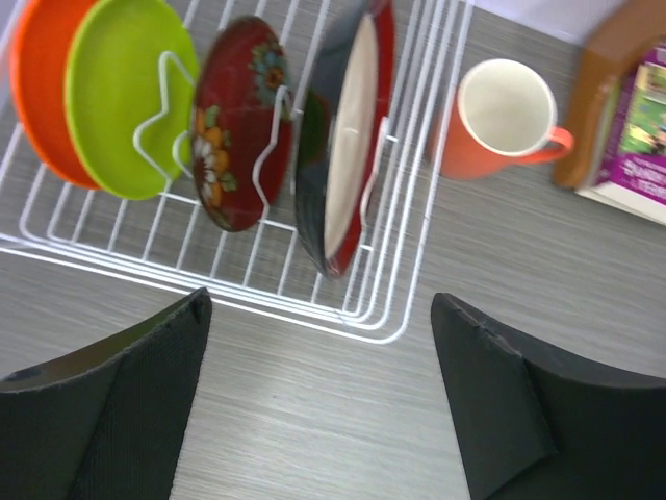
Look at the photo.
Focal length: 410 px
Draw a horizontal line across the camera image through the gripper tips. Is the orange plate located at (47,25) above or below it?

Above.

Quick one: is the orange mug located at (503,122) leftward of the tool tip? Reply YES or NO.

NO.

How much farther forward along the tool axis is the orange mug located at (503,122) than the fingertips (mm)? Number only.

251

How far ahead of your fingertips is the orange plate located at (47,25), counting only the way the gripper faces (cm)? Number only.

18.4

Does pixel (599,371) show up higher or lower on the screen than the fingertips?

Lower.

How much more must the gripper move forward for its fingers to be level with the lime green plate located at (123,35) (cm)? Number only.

21.1

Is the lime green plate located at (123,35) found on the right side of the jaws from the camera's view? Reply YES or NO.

NO.

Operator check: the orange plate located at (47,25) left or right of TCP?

left

